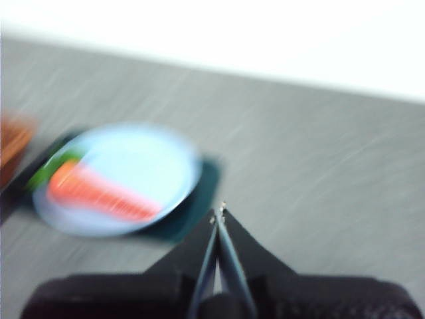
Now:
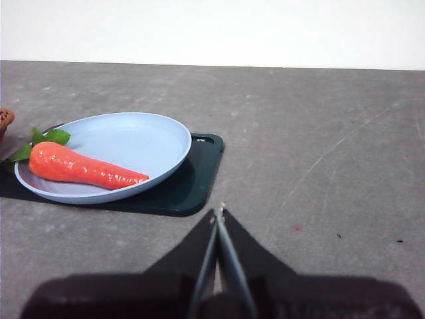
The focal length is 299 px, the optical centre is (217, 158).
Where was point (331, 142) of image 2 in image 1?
[319, 176]
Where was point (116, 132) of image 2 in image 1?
[124, 150]
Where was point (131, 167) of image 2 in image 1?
[140, 193]
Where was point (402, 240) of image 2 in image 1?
hidden
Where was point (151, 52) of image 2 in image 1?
[155, 46]
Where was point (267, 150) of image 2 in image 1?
[262, 180]
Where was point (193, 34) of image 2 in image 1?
[198, 34]
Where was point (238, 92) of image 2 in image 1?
[238, 105]
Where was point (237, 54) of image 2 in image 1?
[240, 58]
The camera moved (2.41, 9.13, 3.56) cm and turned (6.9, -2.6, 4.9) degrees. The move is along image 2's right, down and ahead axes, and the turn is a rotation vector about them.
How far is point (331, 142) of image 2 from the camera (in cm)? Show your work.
Same point in image 1: (319, 176)
Lens distortion: small
With the camera's turn undone = (319, 176) rotated by (-6.9, 2.6, -4.9) degrees = (339, 203)
Parallax in y = 203 - 142 = 61 px
Pixels from centre = 203 - 158 = 45 px
Depth = (focal length × move down - pixels from centre × move ahead) / parallax = (299 × 9.13 - 45 × 3.56) / 61 = (2729.87 - 160.2) / 61 = 2569.67 / 61 = 42.1 cm
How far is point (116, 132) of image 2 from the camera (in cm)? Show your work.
Same point in image 1: (124, 150)
Lens distortion: small
With the camera's turn undone = (124, 150) rotated by (-6.9, 2.6, -4.9) degrees = (139, 193)
Parallax in y = 193 - 132 = 61 px
Pixels from centre = 193 - 158 = 35 px
Depth = (focal length × move down - pixels from centre × move ahead) / parallax = (299 × 9.13 - 35 × 3.56) / 61 = (2729.87 - 124.6) / 61 = 2605.27 / 61 = 42.7 cm
